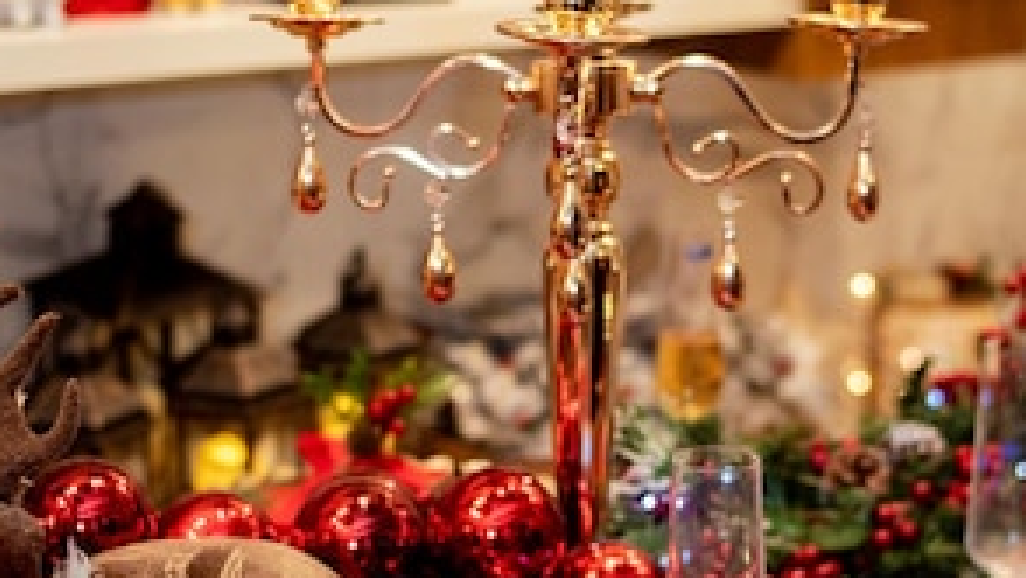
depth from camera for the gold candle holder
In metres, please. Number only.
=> 1.81
